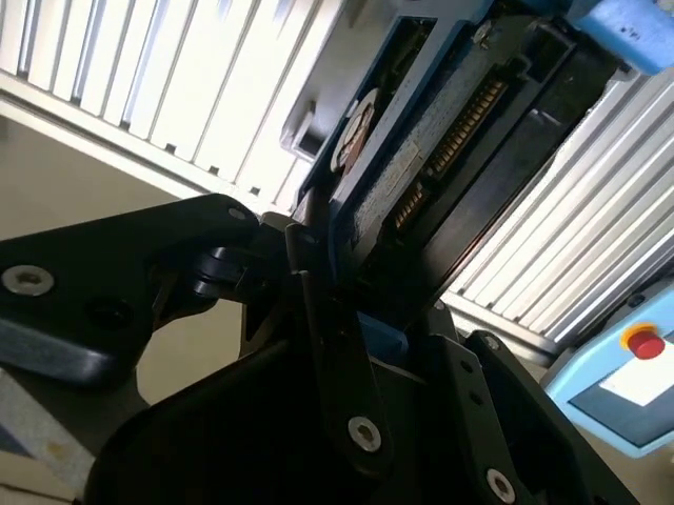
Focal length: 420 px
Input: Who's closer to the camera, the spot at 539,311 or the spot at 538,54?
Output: the spot at 538,54
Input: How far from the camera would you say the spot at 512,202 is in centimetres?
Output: roughly 9.2 centimetres
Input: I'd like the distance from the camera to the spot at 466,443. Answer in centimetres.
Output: roughly 7.1 centimetres
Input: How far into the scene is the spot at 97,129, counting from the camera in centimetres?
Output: roughly 35.1 centimetres
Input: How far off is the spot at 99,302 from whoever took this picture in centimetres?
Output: roughly 6.6 centimetres
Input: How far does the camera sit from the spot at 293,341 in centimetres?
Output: roughly 8.4 centimetres
